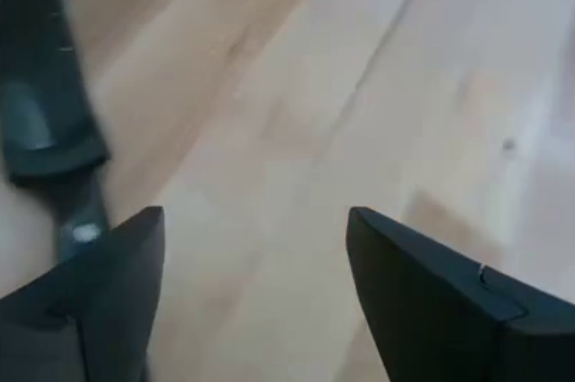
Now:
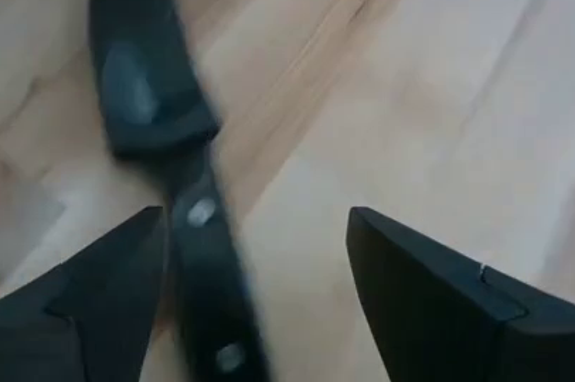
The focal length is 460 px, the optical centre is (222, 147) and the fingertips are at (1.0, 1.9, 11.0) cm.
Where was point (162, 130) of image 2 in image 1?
[56, 157]
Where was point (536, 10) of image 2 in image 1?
[391, 40]
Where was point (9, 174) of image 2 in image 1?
out of view
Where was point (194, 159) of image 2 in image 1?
[84, 184]
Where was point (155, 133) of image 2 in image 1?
[50, 160]
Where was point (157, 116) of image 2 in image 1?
[52, 144]
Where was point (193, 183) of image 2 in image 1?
[83, 207]
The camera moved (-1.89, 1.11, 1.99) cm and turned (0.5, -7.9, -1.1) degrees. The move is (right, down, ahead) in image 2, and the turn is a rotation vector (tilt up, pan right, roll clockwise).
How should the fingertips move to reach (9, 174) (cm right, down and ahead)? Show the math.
Match in image 1: out of view, so can't triangulate
Depth ≈ 13.7 cm
Right of the camera = (x - centre x) * depth / focal length = (9 - 222) * 13.7 / 460 = -6.3 cm
Down from the camera = (y - centre y) * depth / focal length = (174 - 147) * 13.7 / 460 = 0.8 cm
From the fingertips = (right, down, depth) - fingertips = (-6.3, 0.8, 13.7) - (1.0, 1.9, 11.0) = (-7.3, -1.1, 2.7) cm
Between the fingers? no
